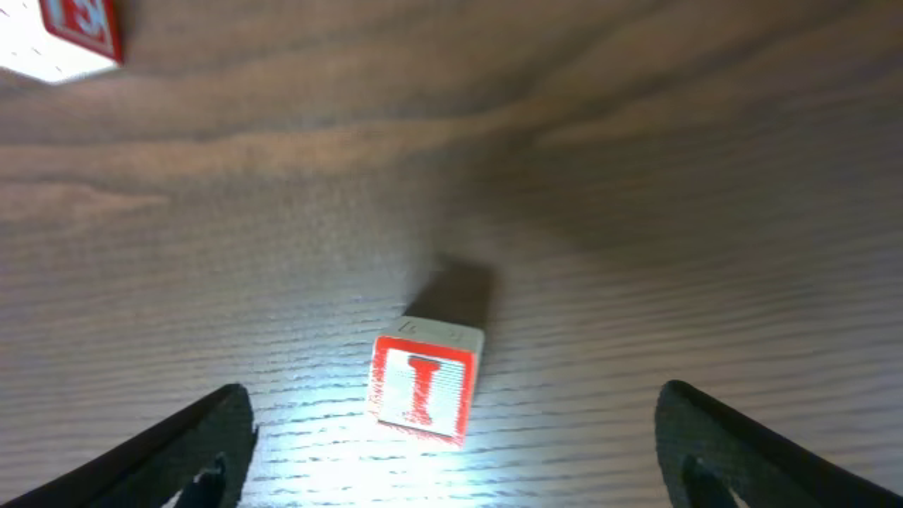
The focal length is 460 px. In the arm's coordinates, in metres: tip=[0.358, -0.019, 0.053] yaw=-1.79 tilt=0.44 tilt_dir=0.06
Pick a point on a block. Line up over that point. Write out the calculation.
Block: at (428, 350)
Going straight down, the gripper lands at: (463, 374)
Gap right in the image: about -0.010 m
Gap up in the image: about 0.007 m
Image right, in the arm's axes = (cos(yaw), sin(yaw)) = (cos(-1.79), sin(-1.79)) = (-0.217, -0.976)
Image up, in the arm's axes = (-sin(yaw), cos(yaw)) = (0.976, -0.217)
Move = gap right * image right + gap up * image up = -0.010 * (-0.217, -0.976) + 0.007 * (0.976, -0.217) = (0.009, 0.008) m
Target = tip + move = (0.358, -0.019) + (0.009, 0.008) = (0.367, -0.011) m
Distance to move = sqrt(0.009^2 + 0.008^2) = 0.012 m
Lined up to begin with (within 0.02 m)? 0.012 < 0.02, so yes
